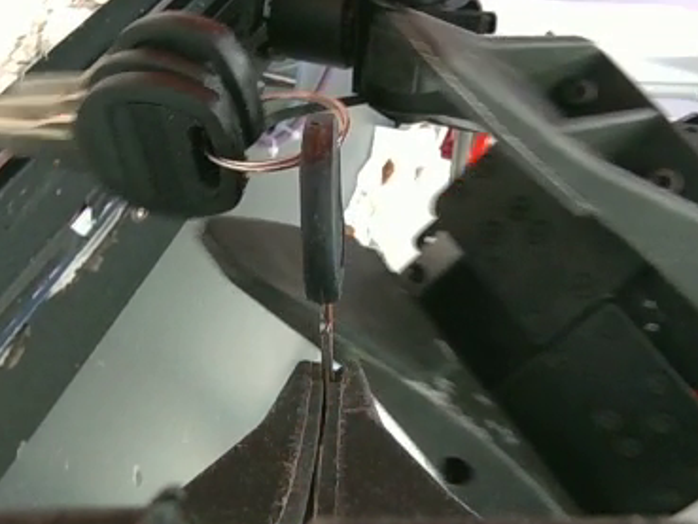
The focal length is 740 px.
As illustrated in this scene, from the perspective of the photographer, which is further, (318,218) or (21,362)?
(21,362)

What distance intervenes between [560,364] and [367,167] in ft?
2.272

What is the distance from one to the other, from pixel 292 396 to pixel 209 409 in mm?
501

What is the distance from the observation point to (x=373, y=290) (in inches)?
6.94

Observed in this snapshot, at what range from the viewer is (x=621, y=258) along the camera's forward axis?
170mm

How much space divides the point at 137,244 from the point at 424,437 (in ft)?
1.006

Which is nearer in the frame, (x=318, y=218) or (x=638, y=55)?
(x=318, y=218)

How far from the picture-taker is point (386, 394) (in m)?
0.153

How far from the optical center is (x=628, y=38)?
1.461ft

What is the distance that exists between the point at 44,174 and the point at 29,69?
5.0 centimetres

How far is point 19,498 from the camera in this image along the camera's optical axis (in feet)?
1.251

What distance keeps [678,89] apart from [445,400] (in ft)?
1.240

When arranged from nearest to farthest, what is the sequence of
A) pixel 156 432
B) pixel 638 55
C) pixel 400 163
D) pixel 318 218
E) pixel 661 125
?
pixel 318 218, pixel 661 125, pixel 638 55, pixel 156 432, pixel 400 163

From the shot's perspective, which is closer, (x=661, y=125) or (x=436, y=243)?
(x=661, y=125)

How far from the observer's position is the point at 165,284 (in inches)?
18.66

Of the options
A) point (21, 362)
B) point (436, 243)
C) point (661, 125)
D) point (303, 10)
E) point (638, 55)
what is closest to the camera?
point (661, 125)

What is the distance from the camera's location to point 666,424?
0.165 meters

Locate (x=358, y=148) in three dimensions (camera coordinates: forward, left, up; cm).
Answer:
(81.4, -1.1, 12.4)

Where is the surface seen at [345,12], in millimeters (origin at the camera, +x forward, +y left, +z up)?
(474, 2, 159)

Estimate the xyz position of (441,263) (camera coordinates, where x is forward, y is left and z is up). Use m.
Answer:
(0.195, -0.024, -0.001)

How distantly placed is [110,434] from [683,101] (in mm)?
414

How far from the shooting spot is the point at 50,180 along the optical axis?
348mm

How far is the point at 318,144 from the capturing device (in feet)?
0.351
